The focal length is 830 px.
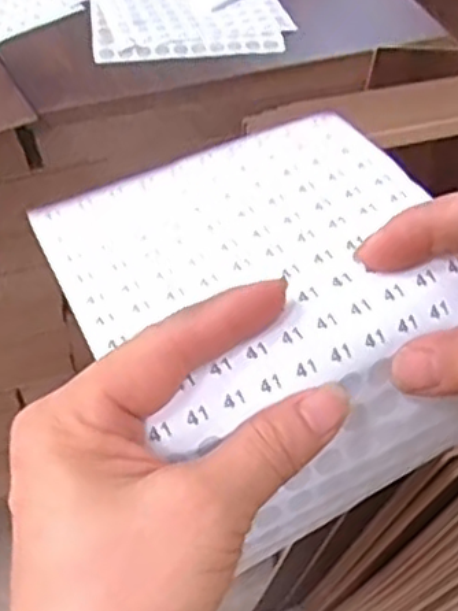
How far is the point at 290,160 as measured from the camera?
0.315 m

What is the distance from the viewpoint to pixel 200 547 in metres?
0.204

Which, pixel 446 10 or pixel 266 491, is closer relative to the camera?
pixel 266 491

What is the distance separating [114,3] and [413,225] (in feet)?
1.408

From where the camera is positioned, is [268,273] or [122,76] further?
[122,76]

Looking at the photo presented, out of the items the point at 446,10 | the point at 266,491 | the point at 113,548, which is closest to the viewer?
the point at 113,548

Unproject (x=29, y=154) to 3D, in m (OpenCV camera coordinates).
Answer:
(-0.126, -0.095, 0.549)

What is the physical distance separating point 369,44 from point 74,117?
0.207 meters

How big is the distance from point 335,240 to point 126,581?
13.4 centimetres

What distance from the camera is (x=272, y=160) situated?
0.318 m

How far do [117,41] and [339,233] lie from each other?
0.351m

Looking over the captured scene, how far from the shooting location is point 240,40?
58.5 centimetres

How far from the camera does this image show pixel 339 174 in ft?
0.999

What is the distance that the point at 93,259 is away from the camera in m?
0.288

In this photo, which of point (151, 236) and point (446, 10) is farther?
point (446, 10)

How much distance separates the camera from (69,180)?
0.567 m

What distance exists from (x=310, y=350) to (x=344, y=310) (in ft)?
0.058

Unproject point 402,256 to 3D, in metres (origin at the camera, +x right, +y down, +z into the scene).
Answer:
(0.054, -0.015, 0.259)

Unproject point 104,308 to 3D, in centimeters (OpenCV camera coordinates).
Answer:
(-4.0, 0.1, 27.2)

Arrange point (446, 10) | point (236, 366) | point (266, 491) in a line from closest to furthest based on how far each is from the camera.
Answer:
point (266, 491)
point (236, 366)
point (446, 10)

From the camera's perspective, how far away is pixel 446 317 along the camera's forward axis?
262 mm

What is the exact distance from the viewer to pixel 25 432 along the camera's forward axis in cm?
21.9

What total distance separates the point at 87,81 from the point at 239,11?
13.7cm
